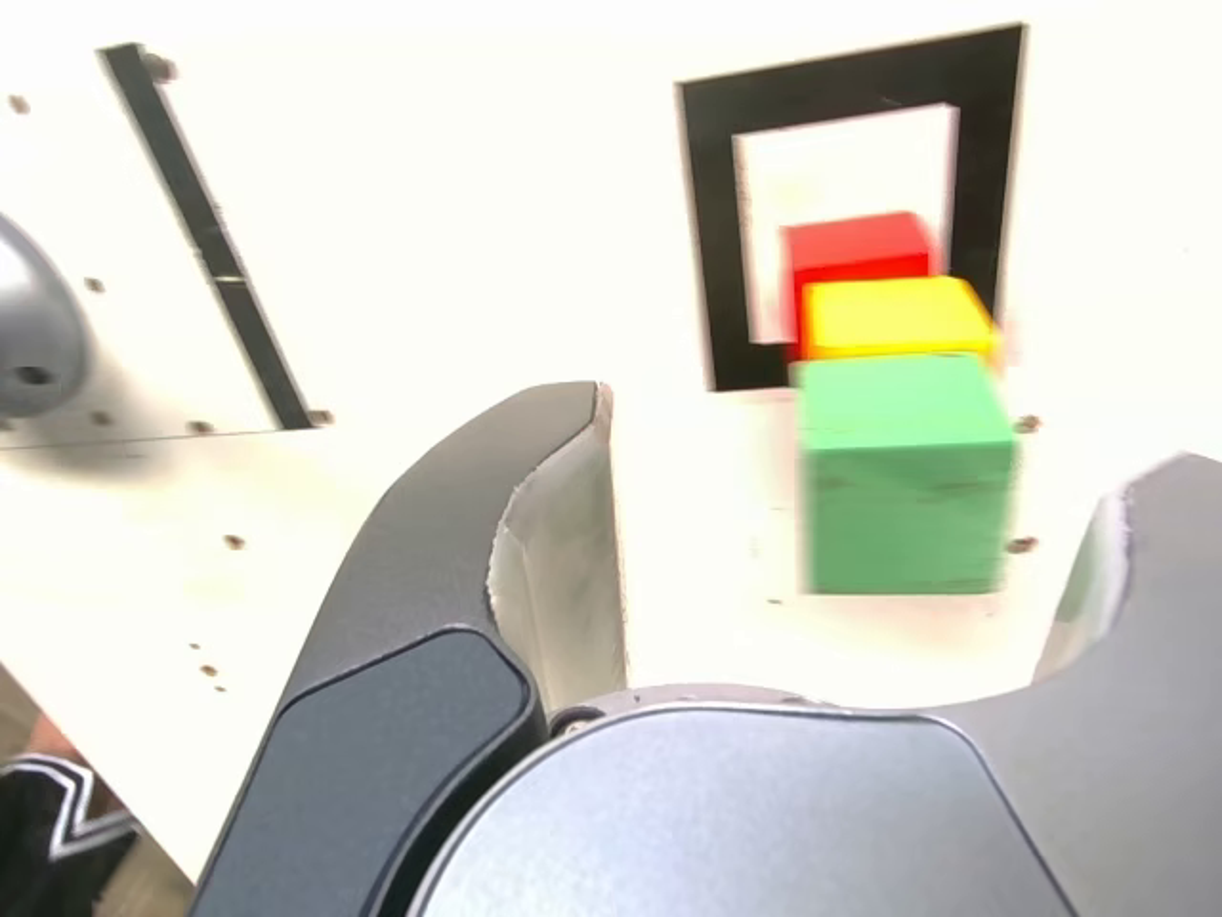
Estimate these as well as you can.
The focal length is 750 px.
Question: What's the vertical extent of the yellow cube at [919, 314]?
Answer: 80 mm.

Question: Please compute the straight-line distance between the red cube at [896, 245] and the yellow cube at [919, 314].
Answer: 34 mm.

